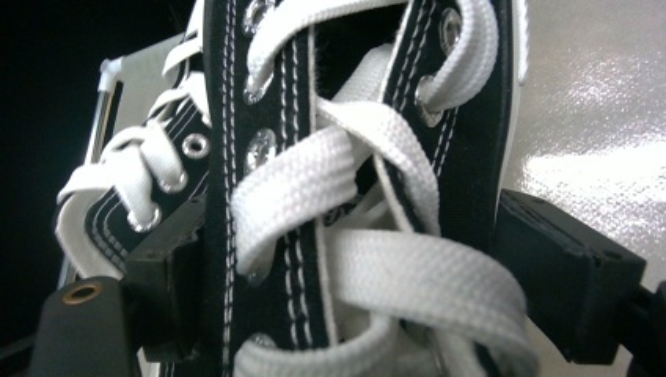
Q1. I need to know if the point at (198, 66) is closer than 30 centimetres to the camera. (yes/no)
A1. Yes

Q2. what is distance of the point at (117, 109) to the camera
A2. 29.1 centimetres

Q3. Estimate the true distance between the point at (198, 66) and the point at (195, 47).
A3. 1.0 centimetres

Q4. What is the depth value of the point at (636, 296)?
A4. 6.3 centimetres

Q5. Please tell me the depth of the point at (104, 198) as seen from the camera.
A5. 11.5 centimetres

